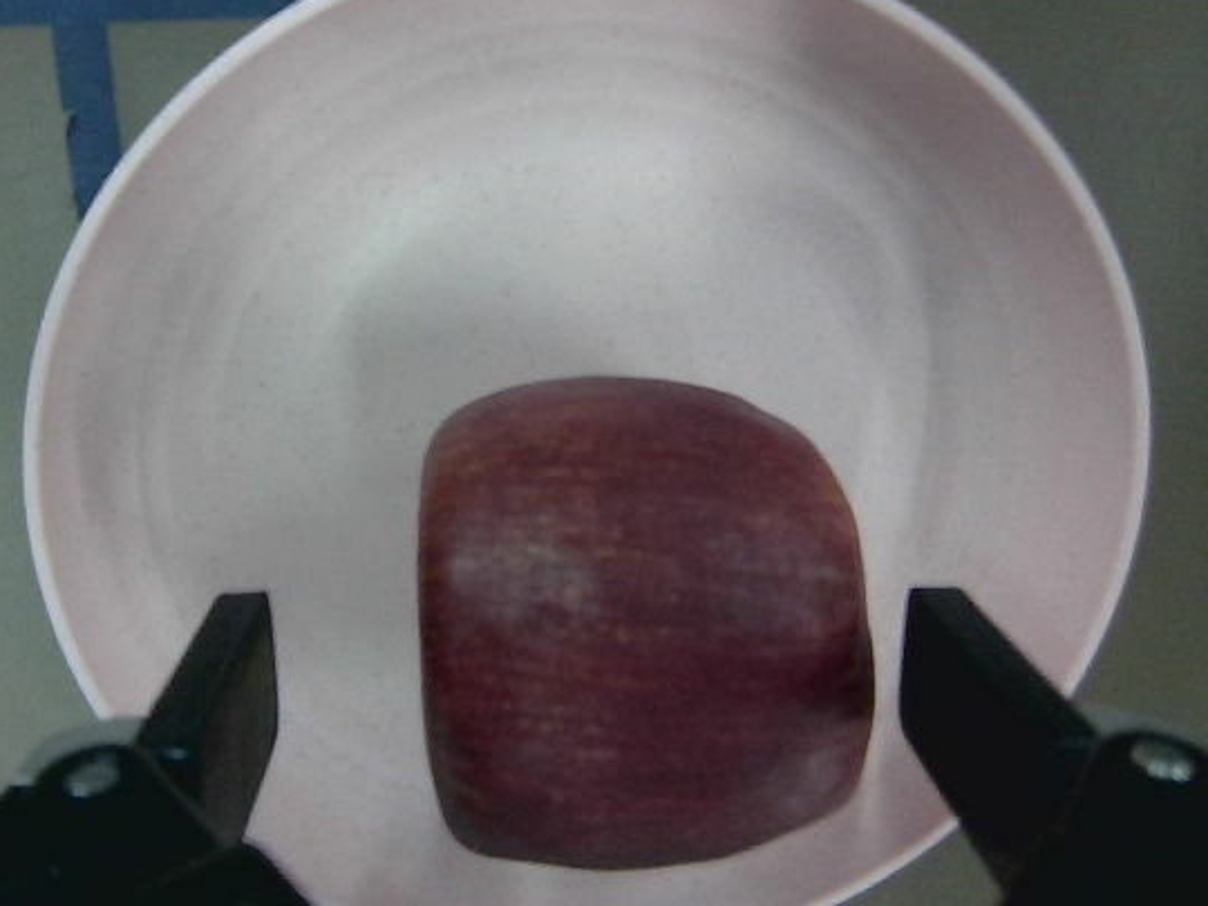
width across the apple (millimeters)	60
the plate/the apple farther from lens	plate
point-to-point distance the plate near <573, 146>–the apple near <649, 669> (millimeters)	97
